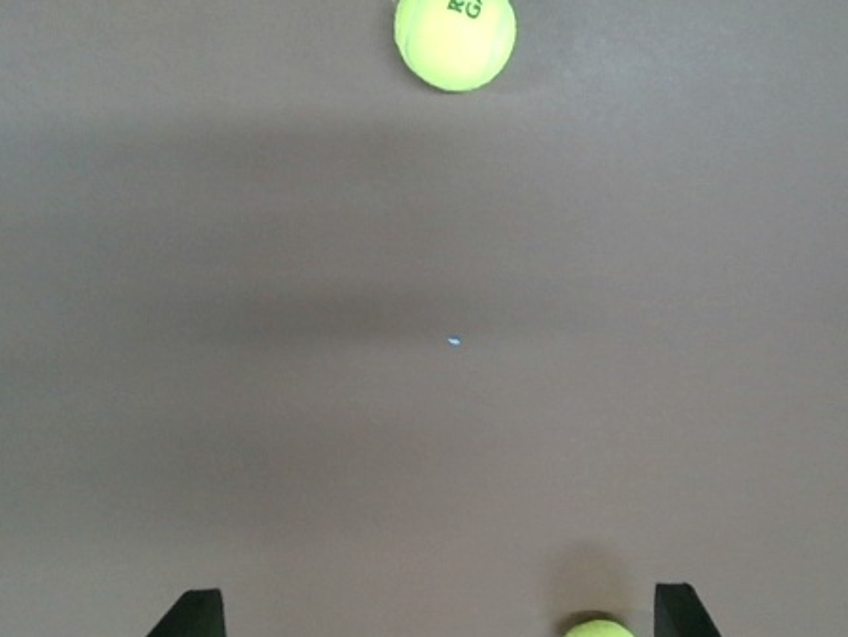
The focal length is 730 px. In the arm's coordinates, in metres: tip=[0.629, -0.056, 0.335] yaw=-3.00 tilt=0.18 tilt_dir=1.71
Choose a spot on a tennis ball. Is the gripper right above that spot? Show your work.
Tennis ball: pixel (456, 27)
Spot straight below the gripper: (467, 273)
Offset right in the picture ≈ -0.002 m
Offset up in the picture ≈ 0.149 m
Picture right, in the arm's axes = (cos(yaw), sin(yaw)) = (cos(-3.00), sin(-3.00)) = (-0.990, -0.141)
Picture up, in the arm's axes = (-sin(yaw), cos(yaw)) = (0.141, -0.990)
Move = offset right * picture right + offset up * picture up = -0.002 * (-0.990, -0.141) + 0.149 * (0.141, -0.990) = (0.023, -0.147) m
Target = tip + move = (0.629, -0.056) + (0.023, -0.147) = (0.652, -0.203) m
Length of the move = sqrt(0.023^2 + (-0.147)^2) = 0.149 m
Lined up (within 0.02 m)? 0.149 >= 0.02, so no
